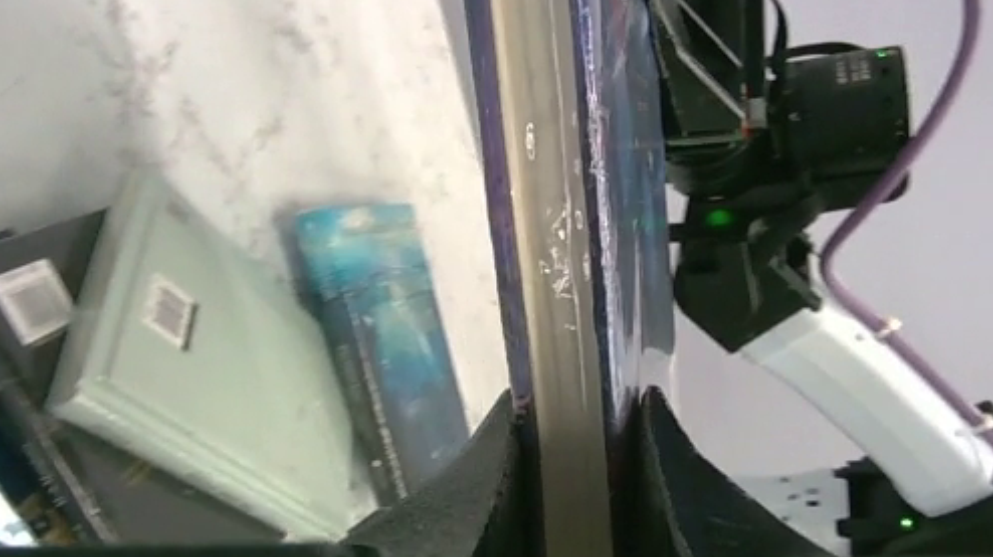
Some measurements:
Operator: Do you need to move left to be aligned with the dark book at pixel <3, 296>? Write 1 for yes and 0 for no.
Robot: 1
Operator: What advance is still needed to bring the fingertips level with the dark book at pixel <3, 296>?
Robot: 5.4 inches
